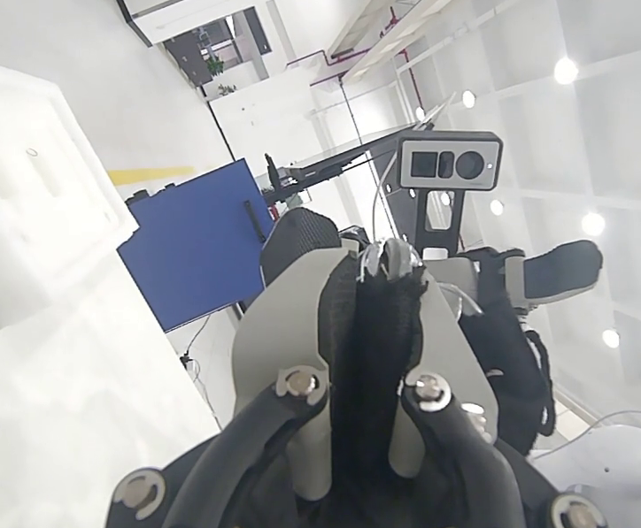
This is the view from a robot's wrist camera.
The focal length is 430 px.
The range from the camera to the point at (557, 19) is 383 centimeters.
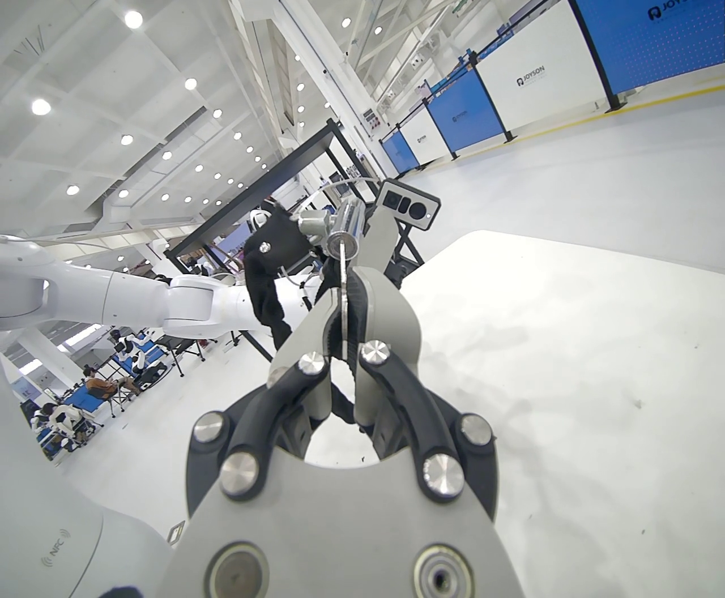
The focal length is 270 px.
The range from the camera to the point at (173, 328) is 42 centimeters.
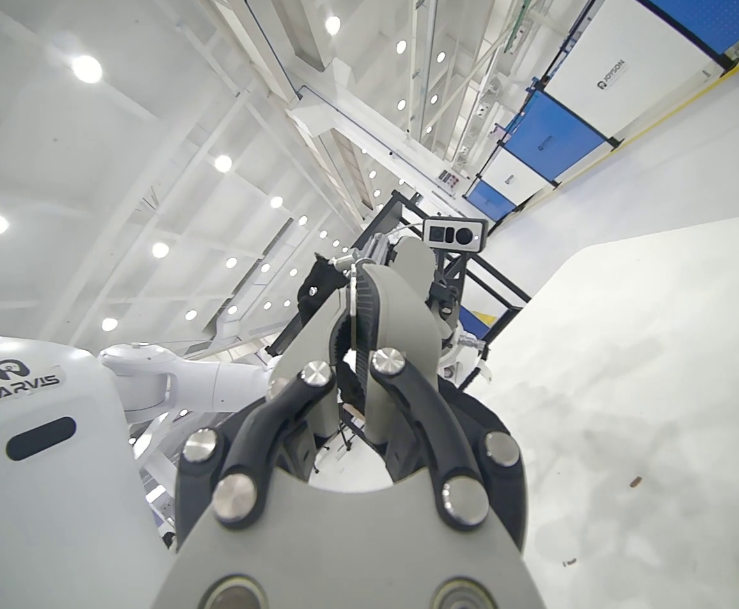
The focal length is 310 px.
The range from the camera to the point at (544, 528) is 27 centimeters.
